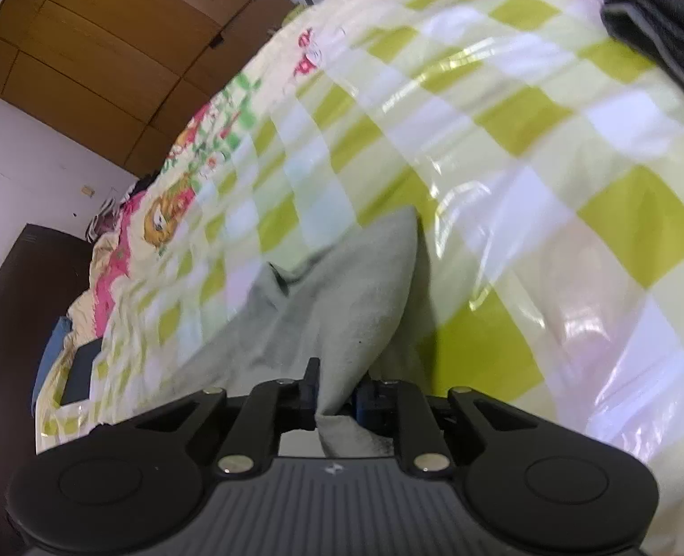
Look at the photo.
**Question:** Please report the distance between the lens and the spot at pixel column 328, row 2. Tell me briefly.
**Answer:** The spot at pixel column 328, row 2 sits about 62.9 centimetres away.

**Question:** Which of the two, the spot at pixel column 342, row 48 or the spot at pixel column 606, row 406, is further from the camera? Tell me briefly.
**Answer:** The spot at pixel column 342, row 48 sits farther back.

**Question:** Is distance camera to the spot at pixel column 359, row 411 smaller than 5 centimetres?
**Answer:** No

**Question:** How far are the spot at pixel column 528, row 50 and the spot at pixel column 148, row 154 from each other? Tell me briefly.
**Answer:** The distance is about 255.1 centimetres.

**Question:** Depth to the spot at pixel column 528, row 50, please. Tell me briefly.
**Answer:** Roughly 18.7 centimetres from the viewpoint.

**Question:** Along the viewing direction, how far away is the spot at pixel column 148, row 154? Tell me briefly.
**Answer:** It's 204.5 centimetres away.

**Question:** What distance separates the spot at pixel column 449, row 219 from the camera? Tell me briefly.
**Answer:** 18.2 centimetres.

